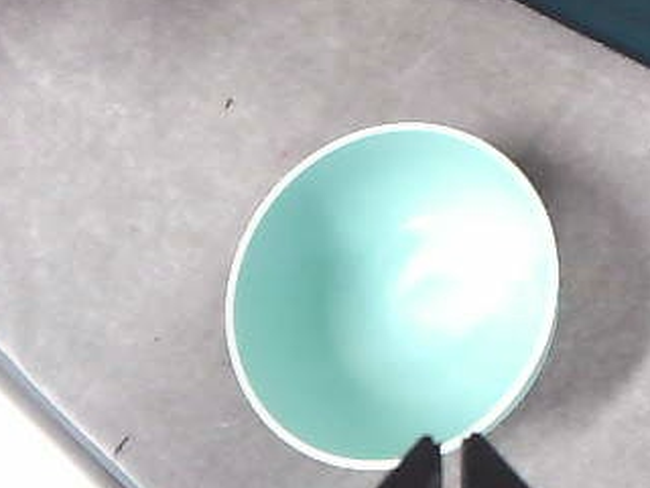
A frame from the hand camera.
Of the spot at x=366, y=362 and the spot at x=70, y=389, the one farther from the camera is the spot at x=70, y=389.
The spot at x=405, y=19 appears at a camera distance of 0.41 meters.
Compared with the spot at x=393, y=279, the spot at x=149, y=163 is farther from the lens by 0.08 meters.
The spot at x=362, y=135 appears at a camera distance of 0.33 meters.
